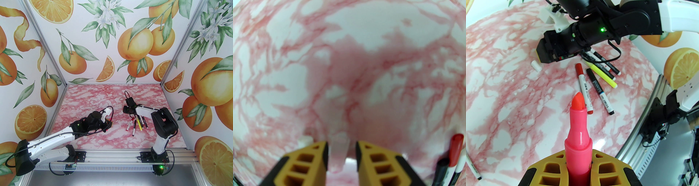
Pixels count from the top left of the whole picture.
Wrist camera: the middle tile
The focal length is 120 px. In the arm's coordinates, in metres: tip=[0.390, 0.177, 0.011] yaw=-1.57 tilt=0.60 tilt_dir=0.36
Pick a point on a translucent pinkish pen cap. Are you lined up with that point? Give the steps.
Translucent pinkish pen cap: at (339, 154)
Spot straight below the gripper: (347, 143)
Error right in the picture ≈ -0.008 m
Error up in the picture ≈ -0.012 m
Picture right, in the arm's axes = (cos(yaw), sin(yaw)) = (cos(-1.57), sin(-1.57)) = (0.001, -1.000)
Picture up, in the arm's axes = (-sin(yaw), cos(yaw)) = (1.000, 0.001)
Move = error right × picture right + error up × picture up = -0.008 × (0.001, -1.000) + (-0.012) × (1.000, 0.001) = (-0.012, 0.008) m
Goal = tip + move = (0.390, 0.177) + (-0.012, 0.008) = (0.378, 0.185) m
Distance to move = √((-0.012)² + 0.008²) = 0.014 m
Lined up (within 0.02 m)? 0.014 < 0.02, so yes
